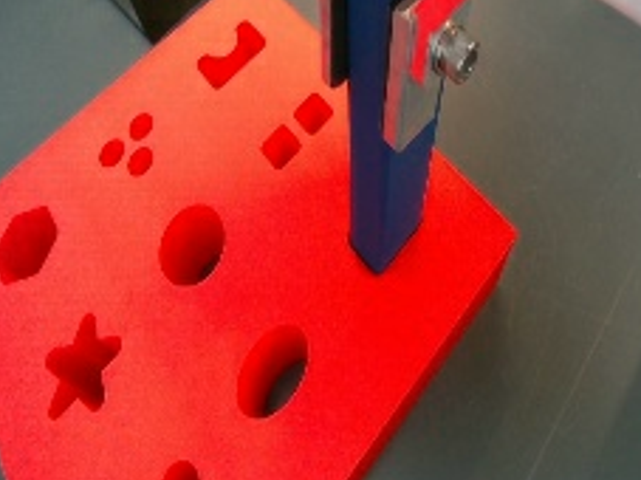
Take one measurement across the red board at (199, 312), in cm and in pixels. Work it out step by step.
Real span ~ 23.5 cm
Edge pixels: (37, 150), (360, 473)
Span in the image = sqrt((360 - 37)**2 + (473 - 150)**2) = 457 px
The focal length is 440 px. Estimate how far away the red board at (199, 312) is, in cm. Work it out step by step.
Distance = focal length * real span / span in the image = 440 * 23.5 / 457 = 22.6 cm
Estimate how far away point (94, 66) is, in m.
0.363
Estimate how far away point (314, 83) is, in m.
0.269
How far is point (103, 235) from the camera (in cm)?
23.9
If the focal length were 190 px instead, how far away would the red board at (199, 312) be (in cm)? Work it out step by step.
Distance = focal length * real span / span in the image = 190 * 23.5 / 457 = 9.8 cm
